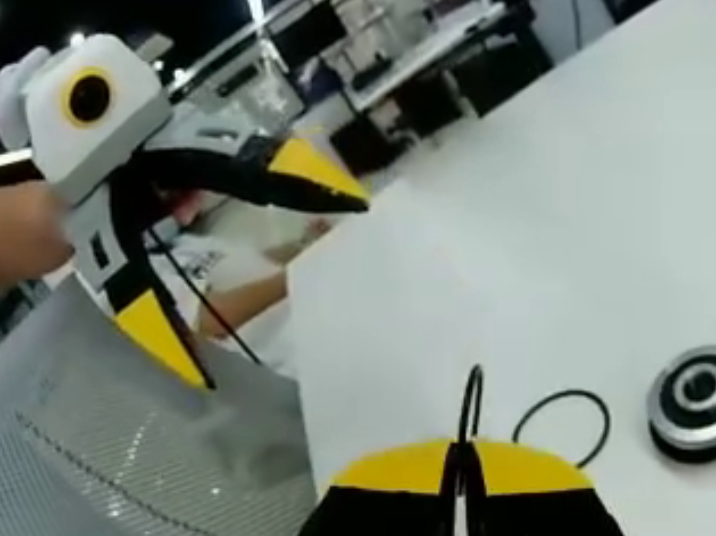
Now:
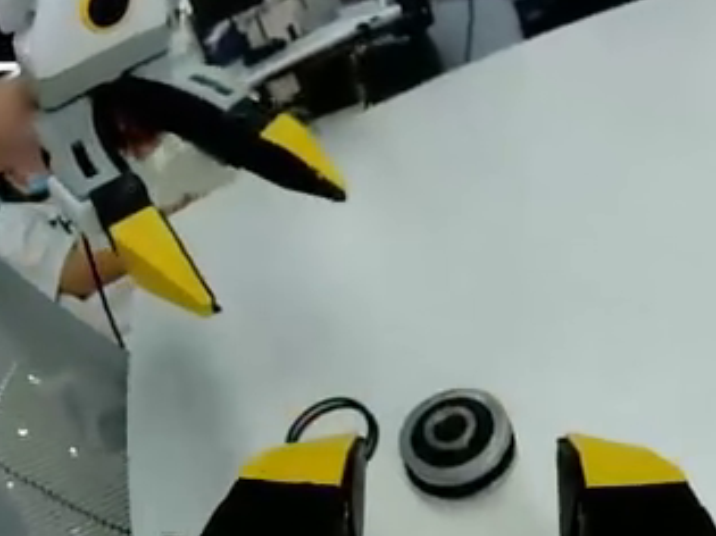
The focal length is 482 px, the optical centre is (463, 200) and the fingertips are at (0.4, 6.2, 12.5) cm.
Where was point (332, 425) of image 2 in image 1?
[552, 413]
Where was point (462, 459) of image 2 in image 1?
[713, 419]
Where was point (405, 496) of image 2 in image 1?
[647, 465]
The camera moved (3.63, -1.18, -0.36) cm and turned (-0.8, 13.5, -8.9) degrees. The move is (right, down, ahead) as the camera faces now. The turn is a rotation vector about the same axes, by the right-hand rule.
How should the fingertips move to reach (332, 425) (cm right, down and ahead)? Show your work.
In image 1: (552, 413)
Lens distortion: too large to triangulate
Depth ≈ 19.8 cm
Right of the camera ≈ -6.0 cm
Down from the camera ≈ 10.3 cm
From the fingertips = (right, down, depth) - fingertips = (-6.0, 10.3, 19.8) - (0.4, 6.2, 12.5) = (-6.4, 4.1, 7.3) cm
Between the fingers? no
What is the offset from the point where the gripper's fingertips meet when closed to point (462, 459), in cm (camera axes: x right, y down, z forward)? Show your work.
In image 1: (713, 419)
Lens distortion: too large to triangulate
Depth ≈ 14.9 cm
Right of the camera ≈ 0.0 cm
Down from the camera ≈ 8.9 cm
From the fingertips = (right, down, depth) - fingertips = (0.0, 8.9, 14.9) - (0.4, 6.2, 12.5) = (-0.4, 2.7, 2.4) cm
Between the fingers? no
